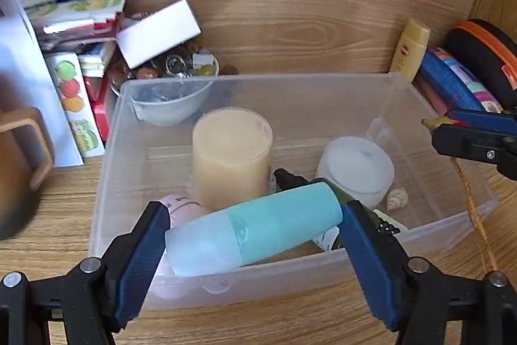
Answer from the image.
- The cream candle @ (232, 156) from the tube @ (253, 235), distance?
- Around 8.1 centimeters.
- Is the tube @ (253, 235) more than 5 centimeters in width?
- No
